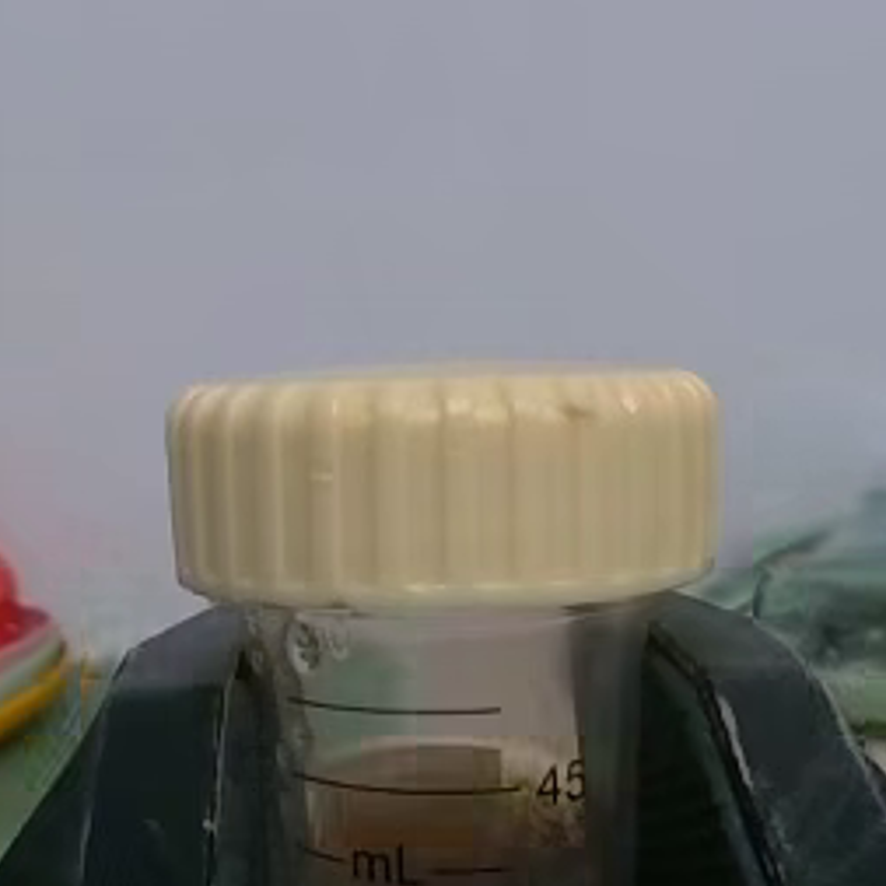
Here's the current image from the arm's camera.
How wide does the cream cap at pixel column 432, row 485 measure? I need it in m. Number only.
0.013

